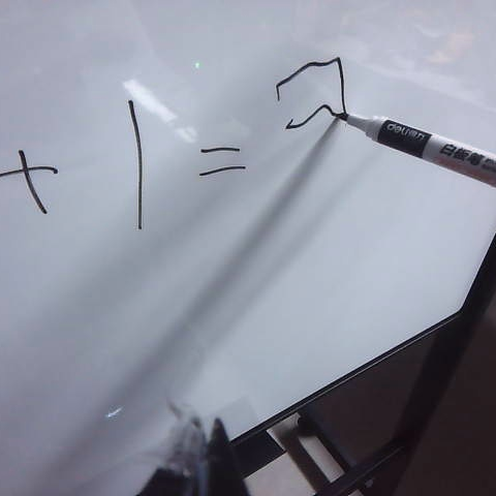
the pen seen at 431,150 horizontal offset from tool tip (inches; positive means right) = +4.2
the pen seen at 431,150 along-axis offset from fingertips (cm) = 18.9
